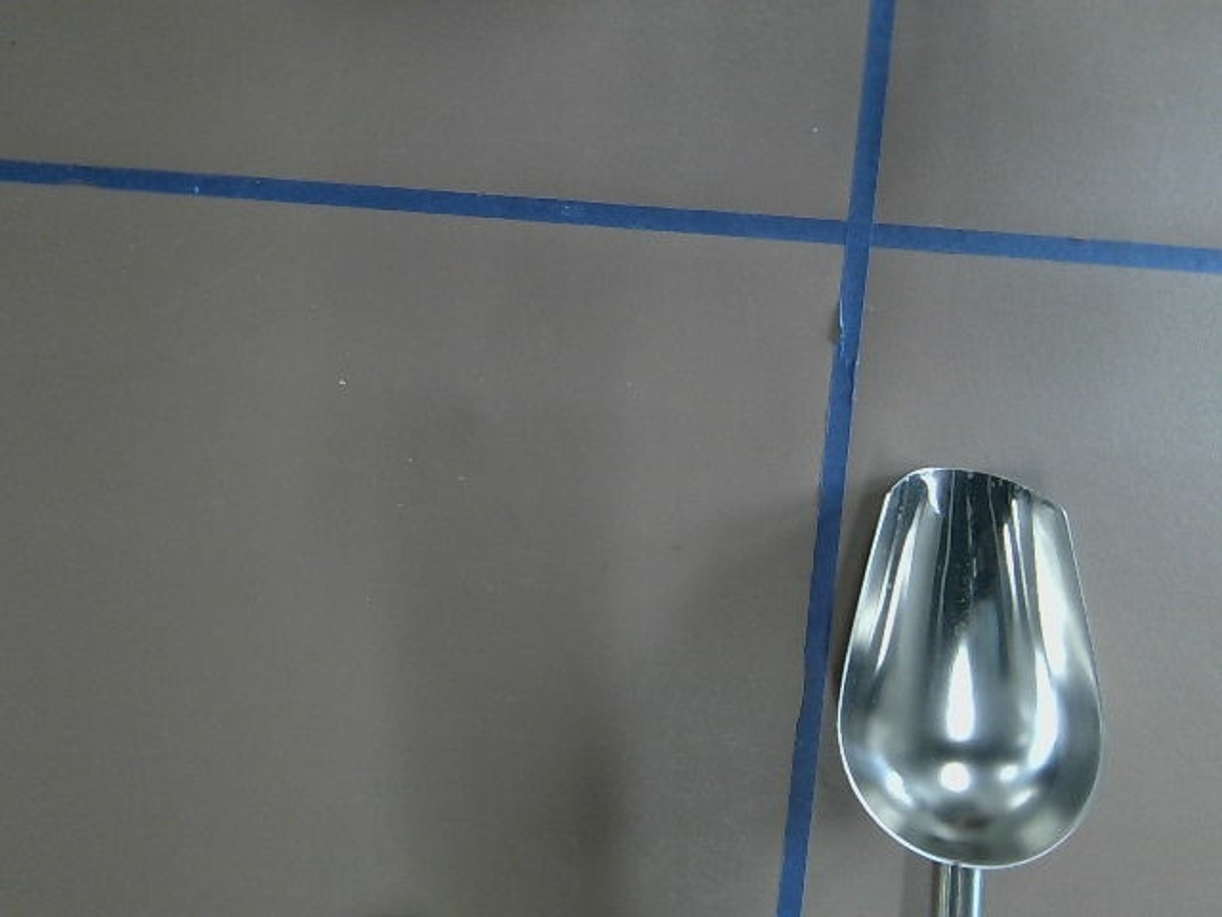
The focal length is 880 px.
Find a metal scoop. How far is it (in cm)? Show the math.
Location: (969, 725)
Edge pixels: (842, 692), (1098, 692)
Size in the image = 1098 - 842 = 256 px
Actual size: about 9.8 cm
Distance = focal length * actual size / size in the image = 880 * 9.8 / 256 = 33.7 cm
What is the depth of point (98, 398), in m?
0.39
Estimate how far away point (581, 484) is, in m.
0.38
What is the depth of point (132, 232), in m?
0.39
